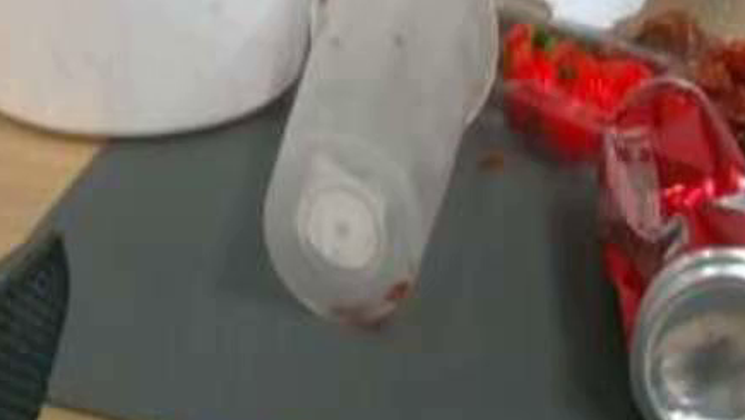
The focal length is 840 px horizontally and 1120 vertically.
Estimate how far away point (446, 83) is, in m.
0.333
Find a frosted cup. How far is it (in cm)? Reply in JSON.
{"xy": [405, 30], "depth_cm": 32.7}
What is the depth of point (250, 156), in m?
0.395
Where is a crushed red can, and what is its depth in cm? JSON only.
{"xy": [713, 324], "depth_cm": 25.0}
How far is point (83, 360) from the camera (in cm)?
27.5
